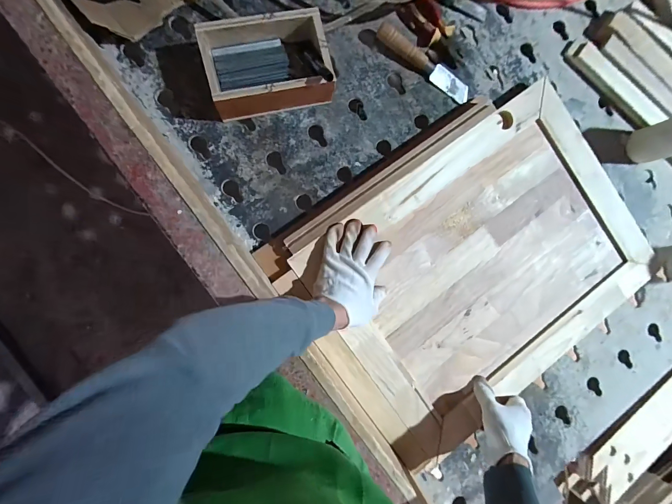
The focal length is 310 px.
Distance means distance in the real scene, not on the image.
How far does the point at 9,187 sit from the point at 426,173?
1.311 metres

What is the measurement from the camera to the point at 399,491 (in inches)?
17.27

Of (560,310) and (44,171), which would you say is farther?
(44,171)

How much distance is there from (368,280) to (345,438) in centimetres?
21.3

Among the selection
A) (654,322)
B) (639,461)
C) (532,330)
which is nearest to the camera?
(532,330)

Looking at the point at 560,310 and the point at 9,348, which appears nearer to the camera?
the point at 560,310

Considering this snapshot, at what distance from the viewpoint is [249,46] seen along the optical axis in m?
0.491

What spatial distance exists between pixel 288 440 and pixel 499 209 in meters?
0.504

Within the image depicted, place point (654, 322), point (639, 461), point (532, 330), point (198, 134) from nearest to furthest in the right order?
point (198, 134) < point (532, 330) < point (654, 322) < point (639, 461)

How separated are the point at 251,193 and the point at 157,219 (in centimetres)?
16.6

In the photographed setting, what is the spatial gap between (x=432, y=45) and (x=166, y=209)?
0.517 m

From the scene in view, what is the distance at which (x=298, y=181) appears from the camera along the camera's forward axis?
539 mm

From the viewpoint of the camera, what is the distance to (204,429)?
0.199m

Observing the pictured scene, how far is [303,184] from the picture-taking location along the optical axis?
540 millimetres

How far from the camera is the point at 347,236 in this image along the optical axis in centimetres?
50.6

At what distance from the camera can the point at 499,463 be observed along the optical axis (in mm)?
453

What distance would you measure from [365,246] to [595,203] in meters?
0.462

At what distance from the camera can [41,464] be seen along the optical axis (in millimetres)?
134

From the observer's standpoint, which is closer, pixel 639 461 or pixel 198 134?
pixel 198 134

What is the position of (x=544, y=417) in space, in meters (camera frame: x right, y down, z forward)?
(0.406, 0.323, 0.607)

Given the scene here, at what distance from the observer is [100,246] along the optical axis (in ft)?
3.761

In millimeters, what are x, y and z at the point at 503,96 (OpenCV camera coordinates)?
(312, -290, 581)

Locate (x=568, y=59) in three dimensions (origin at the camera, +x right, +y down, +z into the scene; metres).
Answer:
(0.444, -0.367, 0.595)
